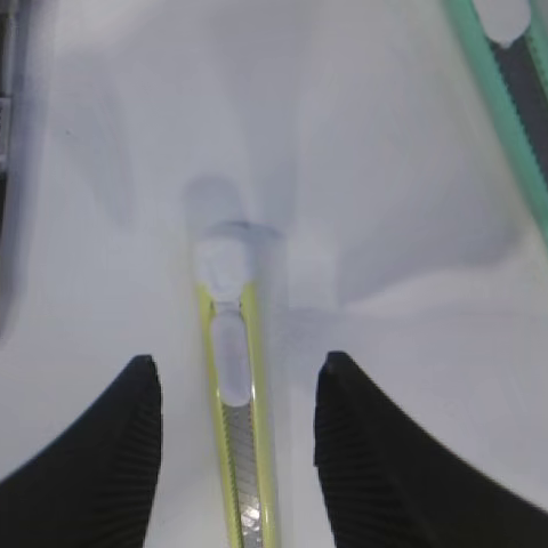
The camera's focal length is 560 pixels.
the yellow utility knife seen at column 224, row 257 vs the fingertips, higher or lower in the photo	higher
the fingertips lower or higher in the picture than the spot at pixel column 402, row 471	higher
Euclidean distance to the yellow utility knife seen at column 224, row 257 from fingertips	2.8 cm
